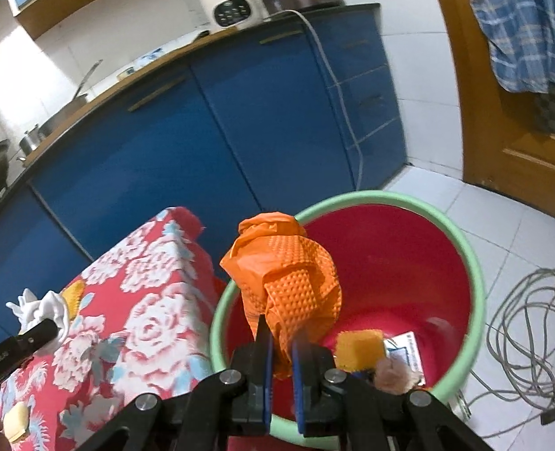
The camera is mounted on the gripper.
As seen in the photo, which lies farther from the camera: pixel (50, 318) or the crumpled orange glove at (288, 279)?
Pixel (50, 318) is the farther one.
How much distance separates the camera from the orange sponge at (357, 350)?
Somewhere near 14.8 inches.
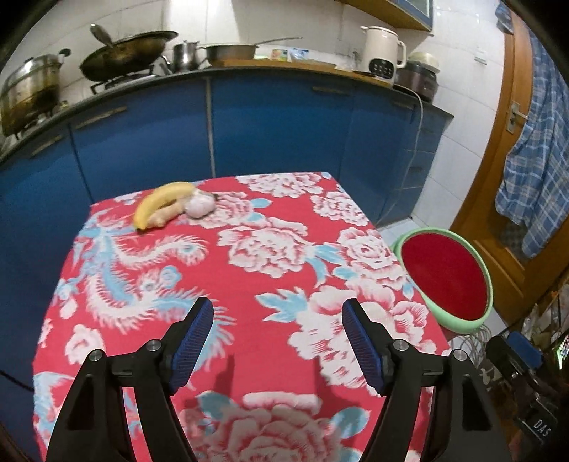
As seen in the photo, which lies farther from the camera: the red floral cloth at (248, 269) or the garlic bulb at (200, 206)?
The garlic bulb is the farther one.
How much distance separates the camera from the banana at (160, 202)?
Somewhere near 13.8 inches.
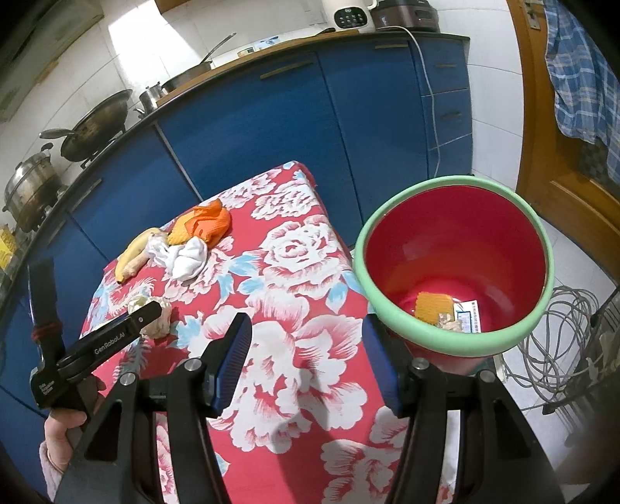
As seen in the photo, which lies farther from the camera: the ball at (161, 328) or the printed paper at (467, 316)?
The printed paper is the farther one.
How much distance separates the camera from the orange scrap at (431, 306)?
Somewhere near 15.8 inches.
